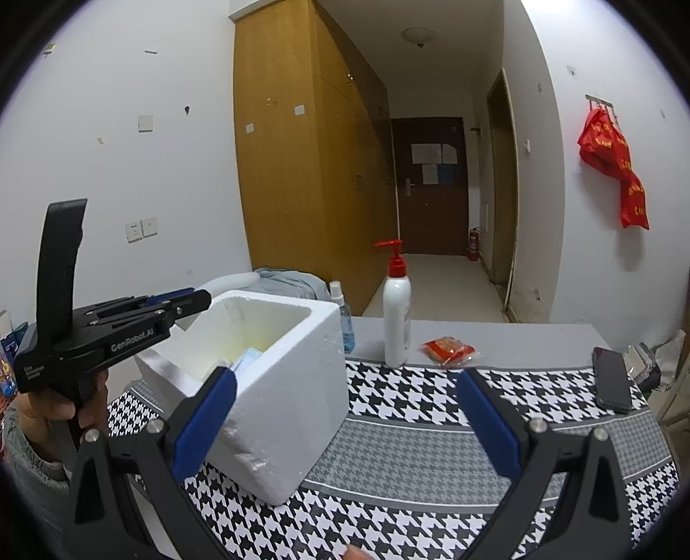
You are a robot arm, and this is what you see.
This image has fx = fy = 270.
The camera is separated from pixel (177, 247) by 44.9 inches.
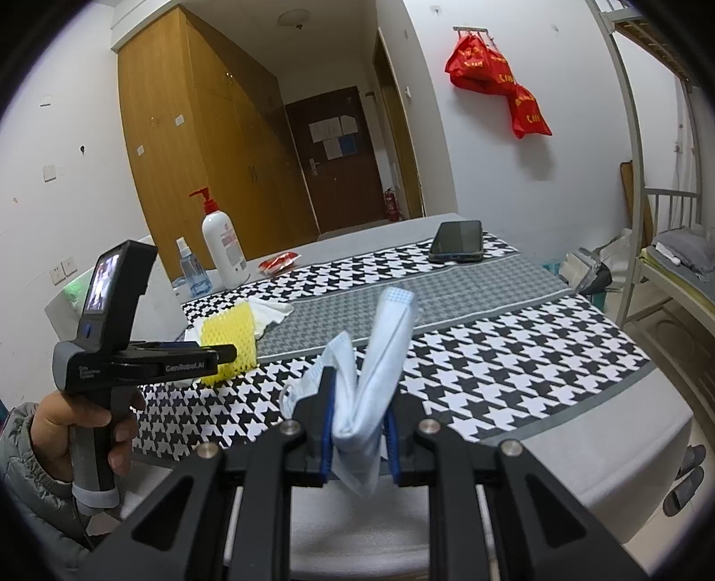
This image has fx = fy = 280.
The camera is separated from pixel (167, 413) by 8.4 inches.
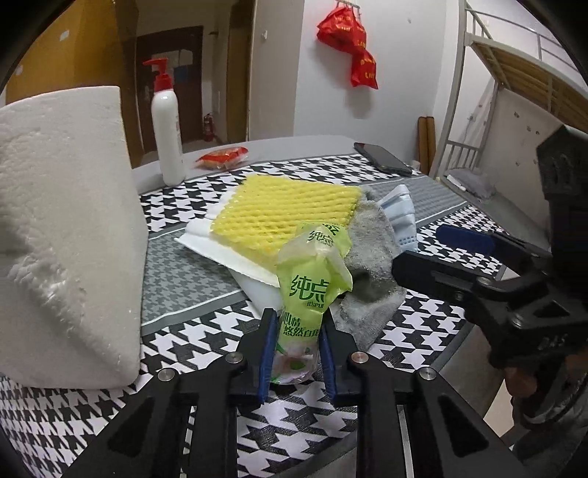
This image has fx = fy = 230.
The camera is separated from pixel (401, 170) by 15.1 inches.
